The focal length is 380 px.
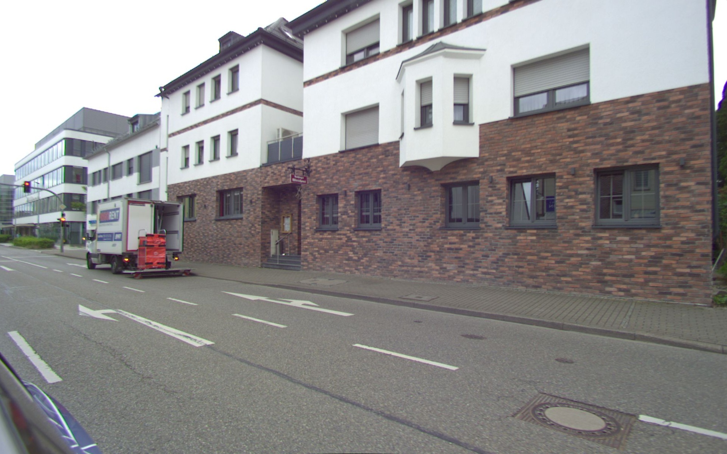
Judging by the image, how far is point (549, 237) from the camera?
353 inches

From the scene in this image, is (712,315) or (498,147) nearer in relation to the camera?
(712,315)

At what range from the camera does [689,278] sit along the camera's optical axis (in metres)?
7.39

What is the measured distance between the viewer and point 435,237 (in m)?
10.9

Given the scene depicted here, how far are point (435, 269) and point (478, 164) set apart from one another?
308cm

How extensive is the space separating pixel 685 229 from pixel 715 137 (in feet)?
5.71

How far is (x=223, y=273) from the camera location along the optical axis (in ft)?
48.5

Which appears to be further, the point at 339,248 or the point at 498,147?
the point at 339,248

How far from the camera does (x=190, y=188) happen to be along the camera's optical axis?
20437 mm

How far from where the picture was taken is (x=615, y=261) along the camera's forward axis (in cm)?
814

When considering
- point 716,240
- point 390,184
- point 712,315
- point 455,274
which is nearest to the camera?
point 712,315

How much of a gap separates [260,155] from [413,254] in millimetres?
8746

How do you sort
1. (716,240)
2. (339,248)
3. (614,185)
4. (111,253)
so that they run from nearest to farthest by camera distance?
(716,240), (614,185), (339,248), (111,253)

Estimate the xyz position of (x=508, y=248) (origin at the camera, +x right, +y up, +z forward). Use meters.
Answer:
(3.66, -0.53, 9.56)

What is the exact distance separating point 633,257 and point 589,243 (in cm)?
85

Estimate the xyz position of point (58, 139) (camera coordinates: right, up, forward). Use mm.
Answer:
(-43247, 12072, 52936)

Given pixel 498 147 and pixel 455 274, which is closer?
pixel 498 147

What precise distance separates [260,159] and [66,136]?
50.6m

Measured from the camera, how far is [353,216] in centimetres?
1291

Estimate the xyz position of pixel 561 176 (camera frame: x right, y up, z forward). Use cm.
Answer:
(457, 115, 880)

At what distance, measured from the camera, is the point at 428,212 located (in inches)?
434

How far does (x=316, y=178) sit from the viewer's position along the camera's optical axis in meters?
14.1

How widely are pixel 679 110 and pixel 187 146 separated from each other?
21.3 meters
